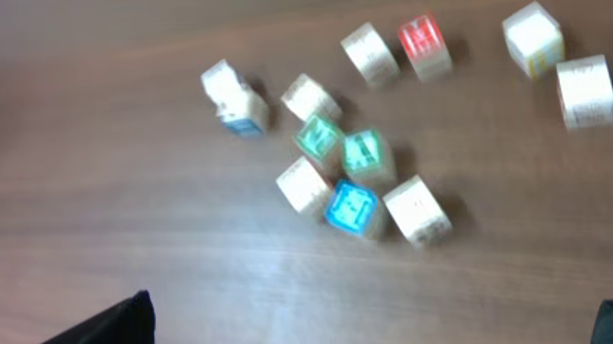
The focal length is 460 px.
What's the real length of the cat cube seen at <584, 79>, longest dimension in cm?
Lengthwise, the cat cube seen at <584, 79> comes in at around 4.6 cm.
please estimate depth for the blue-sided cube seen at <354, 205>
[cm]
Looking through the camera, the blue-sided cube seen at <354, 205> is about 32.3 cm away.
